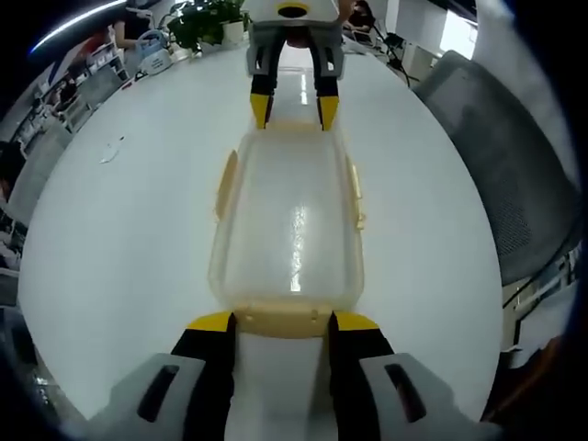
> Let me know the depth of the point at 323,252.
about 14.0 centimetres
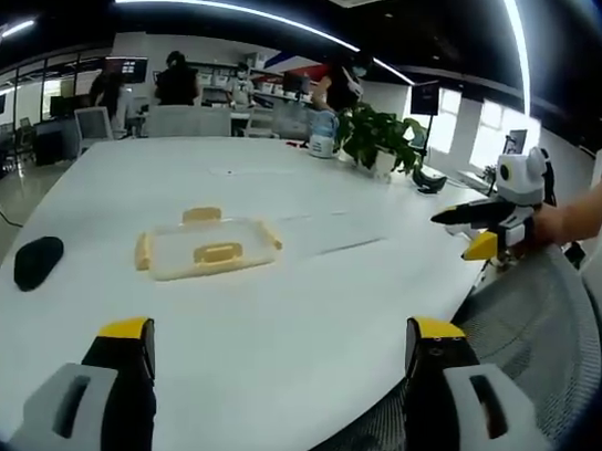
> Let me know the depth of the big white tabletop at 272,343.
about 20.3 centimetres
